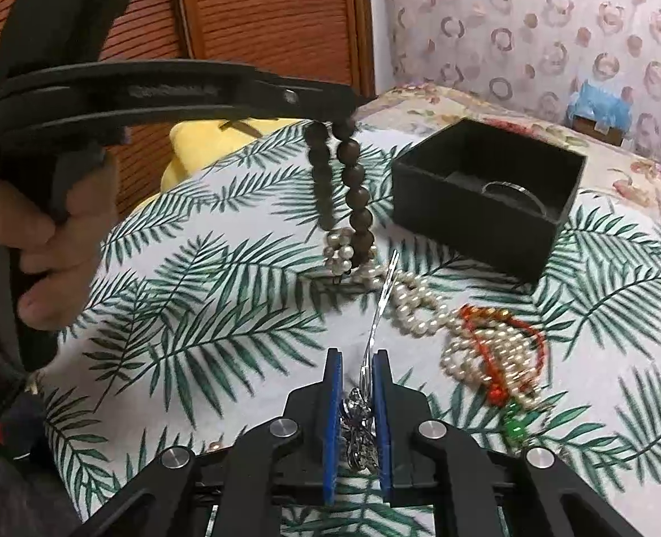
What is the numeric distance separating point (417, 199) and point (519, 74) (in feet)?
6.554

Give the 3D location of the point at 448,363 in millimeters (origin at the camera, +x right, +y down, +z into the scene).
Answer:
(65, 53, 182)

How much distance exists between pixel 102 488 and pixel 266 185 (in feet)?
1.027

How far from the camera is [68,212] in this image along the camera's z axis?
0.109 meters

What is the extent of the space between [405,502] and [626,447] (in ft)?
0.523

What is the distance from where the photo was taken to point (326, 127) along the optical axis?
158mm

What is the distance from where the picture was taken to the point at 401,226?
27.6cm

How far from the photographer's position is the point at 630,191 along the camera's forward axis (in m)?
0.749

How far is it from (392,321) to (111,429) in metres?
0.197

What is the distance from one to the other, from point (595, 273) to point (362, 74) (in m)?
1.378

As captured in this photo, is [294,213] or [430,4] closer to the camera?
[294,213]

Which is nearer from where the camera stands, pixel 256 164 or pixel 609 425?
pixel 609 425

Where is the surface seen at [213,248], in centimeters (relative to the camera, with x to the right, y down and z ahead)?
(-10.2, -1.7, 29.0)

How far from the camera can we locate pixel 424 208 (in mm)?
245

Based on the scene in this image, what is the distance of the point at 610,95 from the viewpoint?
1.258 meters

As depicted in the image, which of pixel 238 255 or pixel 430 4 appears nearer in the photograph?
pixel 238 255

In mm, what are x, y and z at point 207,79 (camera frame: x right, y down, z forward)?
(-36, -53, 84)

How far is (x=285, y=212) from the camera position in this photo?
1.032 ft

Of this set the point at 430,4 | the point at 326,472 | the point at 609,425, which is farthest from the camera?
the point at 430,4

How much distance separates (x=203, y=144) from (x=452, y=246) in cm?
55.8

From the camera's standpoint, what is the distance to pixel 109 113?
7.0 centimetres

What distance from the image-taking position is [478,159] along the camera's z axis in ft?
1.002

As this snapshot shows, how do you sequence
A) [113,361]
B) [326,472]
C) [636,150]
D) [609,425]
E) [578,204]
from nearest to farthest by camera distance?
[326,472], [609,425], [113,361], [578,204], [636,150]
